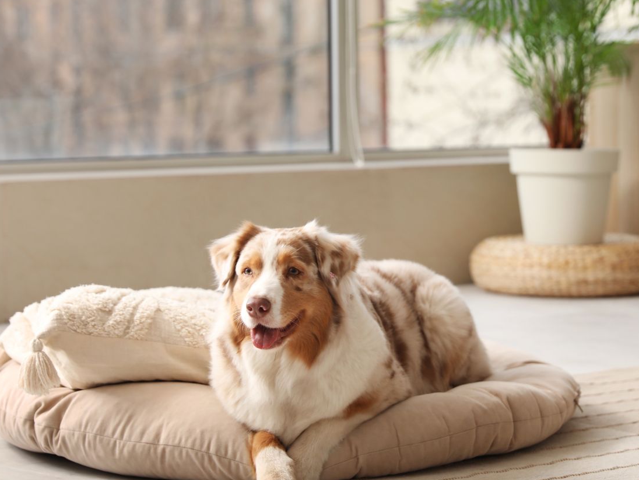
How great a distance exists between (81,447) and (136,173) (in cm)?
269

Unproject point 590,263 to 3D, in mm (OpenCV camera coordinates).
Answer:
(1224, 107, 5153)

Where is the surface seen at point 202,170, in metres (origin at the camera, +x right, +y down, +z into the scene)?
(-0.53, -0.31, 5.26)

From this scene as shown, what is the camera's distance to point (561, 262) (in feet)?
17.0

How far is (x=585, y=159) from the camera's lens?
5243mm

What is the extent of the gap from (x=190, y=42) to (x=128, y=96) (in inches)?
15.9

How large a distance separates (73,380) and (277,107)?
3.16 meters

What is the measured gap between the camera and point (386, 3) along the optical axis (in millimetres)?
5858

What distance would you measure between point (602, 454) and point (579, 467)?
128 millimetres

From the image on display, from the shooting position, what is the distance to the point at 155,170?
5289mm

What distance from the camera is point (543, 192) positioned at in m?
5.36

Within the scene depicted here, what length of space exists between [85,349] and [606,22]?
185 inches

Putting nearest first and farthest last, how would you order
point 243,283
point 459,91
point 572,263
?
point 243,283, point 572,263, point 459,91

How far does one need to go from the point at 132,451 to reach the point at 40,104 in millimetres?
2980

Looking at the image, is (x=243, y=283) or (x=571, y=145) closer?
(x=243, y=283)

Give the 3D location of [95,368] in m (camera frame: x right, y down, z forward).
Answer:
(-0.51, 0.29, 2.63)

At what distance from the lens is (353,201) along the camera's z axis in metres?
5.47

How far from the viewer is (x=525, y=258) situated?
523 cm

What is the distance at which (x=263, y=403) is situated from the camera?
7.80ft

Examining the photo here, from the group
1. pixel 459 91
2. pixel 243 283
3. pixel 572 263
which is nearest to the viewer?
pixel 243 283

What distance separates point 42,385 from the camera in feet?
8.46

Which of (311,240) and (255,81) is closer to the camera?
(311,240)

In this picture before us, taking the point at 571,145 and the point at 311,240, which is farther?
the point at 571,145
